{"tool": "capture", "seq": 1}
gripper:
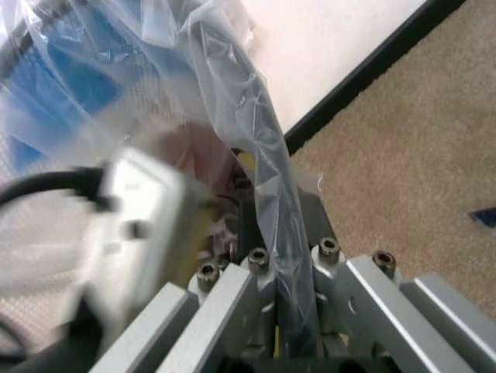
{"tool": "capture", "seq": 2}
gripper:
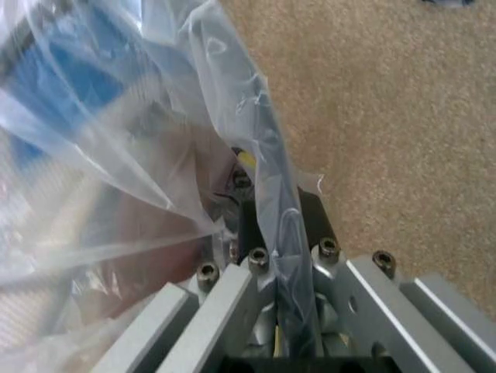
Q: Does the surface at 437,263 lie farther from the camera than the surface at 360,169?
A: No
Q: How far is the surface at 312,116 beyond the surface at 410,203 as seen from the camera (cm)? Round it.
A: Around 6 cm
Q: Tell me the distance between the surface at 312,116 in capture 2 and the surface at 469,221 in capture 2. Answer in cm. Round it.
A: Around 18 cm
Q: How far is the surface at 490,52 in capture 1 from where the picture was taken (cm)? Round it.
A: Around 40 cm
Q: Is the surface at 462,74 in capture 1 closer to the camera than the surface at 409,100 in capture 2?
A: No
